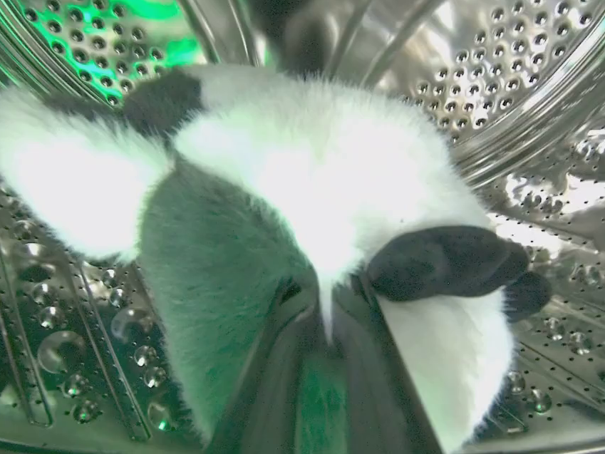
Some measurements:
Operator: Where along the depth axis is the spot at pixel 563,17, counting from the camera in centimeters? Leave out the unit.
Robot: 23.4
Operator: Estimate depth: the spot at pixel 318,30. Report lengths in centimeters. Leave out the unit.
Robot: 26.3
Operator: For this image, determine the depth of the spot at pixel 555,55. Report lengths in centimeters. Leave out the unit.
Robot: 24.6
